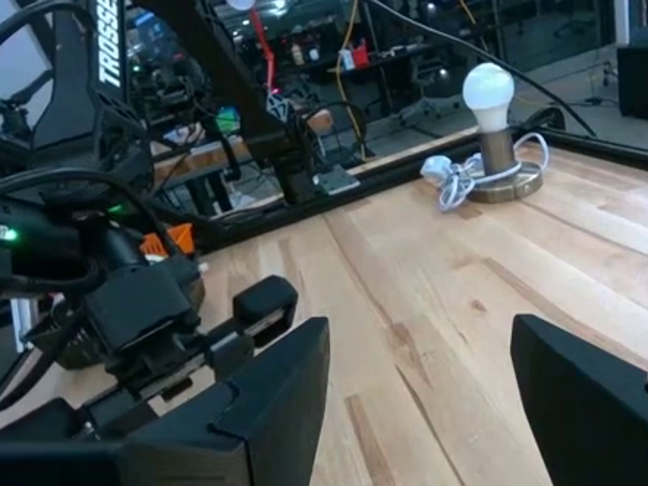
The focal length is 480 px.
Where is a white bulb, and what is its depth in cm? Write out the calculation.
Position in the image: (487, 82)
Edge pixels: (488, 63), (488, 131)
Apparent size = 131 - 63 = 68 px
Physical size: about 8.0 cm
Depth = focal length * physical size / apparent size = 480 * 8.0 / 68 = 56.5 cm
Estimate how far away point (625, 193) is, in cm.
50.9
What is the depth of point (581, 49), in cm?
451.0
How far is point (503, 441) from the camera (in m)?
0.270
